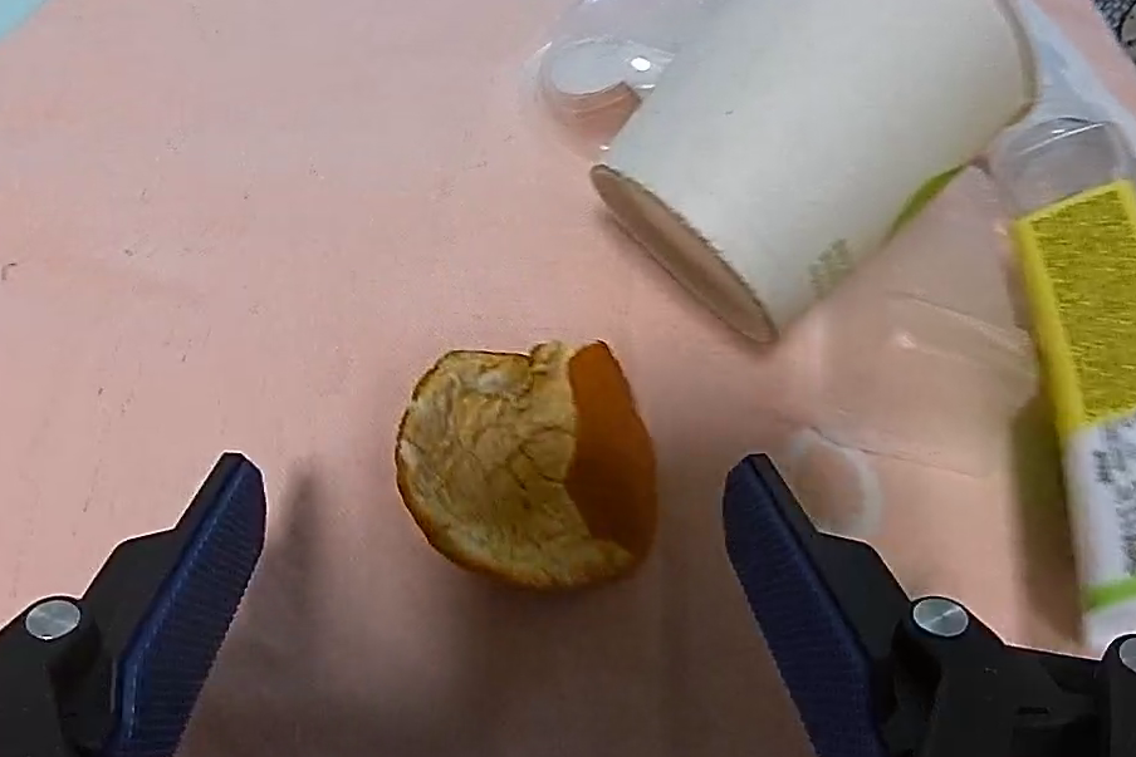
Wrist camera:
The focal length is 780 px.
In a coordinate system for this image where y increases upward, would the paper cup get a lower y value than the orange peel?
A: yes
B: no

B

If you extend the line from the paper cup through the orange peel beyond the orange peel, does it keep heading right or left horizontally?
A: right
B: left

B

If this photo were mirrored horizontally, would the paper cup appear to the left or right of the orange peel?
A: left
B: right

A

